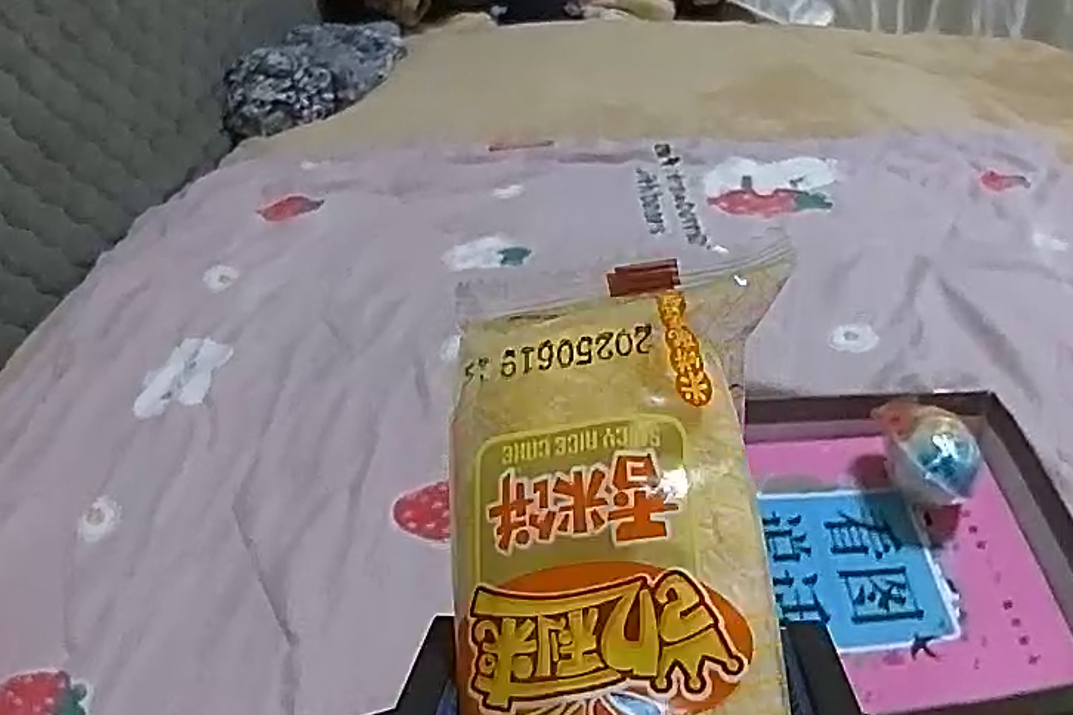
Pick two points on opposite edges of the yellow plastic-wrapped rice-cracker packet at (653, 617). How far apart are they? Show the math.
True span ≈ 3.8 cm
Endpoints: (455, 627), (773, 611)
Apparent span = √((773 - 455)² + (627 - 611)²) = 318 px
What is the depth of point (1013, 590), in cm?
44.9
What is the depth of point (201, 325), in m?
0.66
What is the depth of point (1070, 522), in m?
0.45
